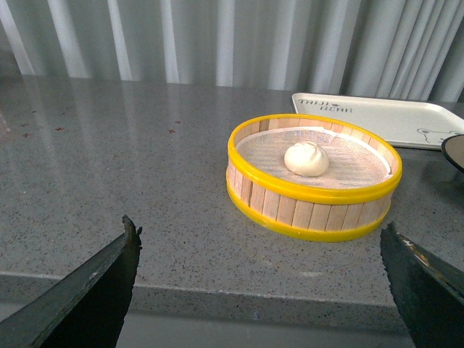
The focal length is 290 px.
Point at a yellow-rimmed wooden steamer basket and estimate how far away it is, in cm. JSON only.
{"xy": [307, 212], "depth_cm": 29.7}
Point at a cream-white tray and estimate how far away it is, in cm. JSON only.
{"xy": [415, 125], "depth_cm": 64.2}
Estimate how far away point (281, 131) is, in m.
0.466
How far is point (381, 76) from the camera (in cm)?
77.1
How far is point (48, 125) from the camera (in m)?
0.551
